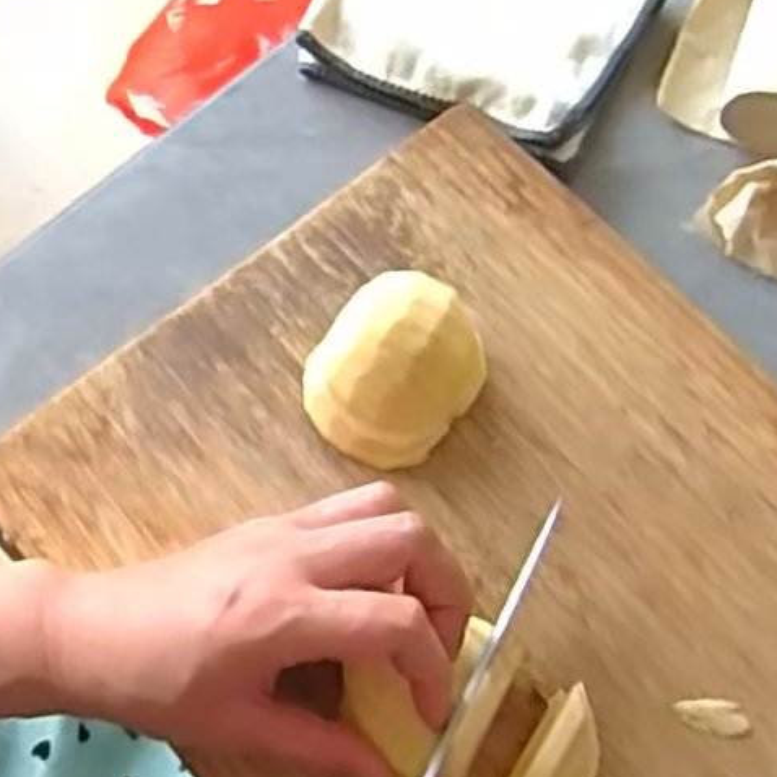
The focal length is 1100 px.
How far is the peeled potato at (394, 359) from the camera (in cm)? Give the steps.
Edges: (453, 289), (325, 443)
Actual size ≈ 7.8 cm
Apparent size = √((453 - 325)² + (443 - 289)²) = 200 px
Depth = focal length × actual size / apparent size = 1100 × 7.8 / 200 = 42.9 cm
